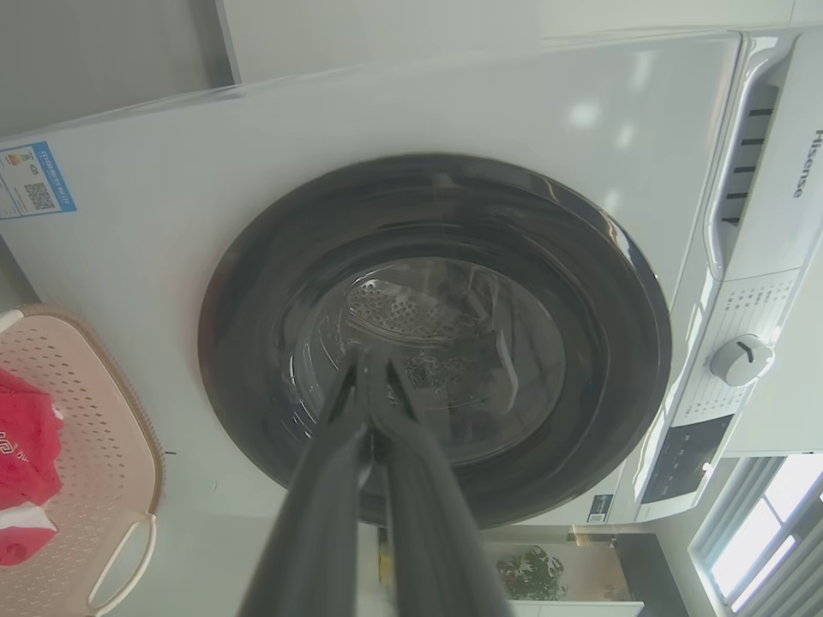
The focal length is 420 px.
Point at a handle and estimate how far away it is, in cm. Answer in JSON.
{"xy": [135, 577], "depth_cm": 43.5}
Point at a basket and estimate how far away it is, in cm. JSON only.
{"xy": [36, 339], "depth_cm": 41.8}
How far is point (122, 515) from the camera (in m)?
0.495
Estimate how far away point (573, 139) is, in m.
0.328
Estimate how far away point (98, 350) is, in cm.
43.7
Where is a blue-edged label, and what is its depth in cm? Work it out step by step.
Location: (17, 172)
Edge pixels: (12, 148), (26, 215)
Size in the image = √((26 − 12)² + (215 − 148)²) = 68 px
True size ≈ 6.7 cm
Depth = focal length × true size ÷ size in the image = 420 × 6.7 ÷ 68 = 41.4 cm
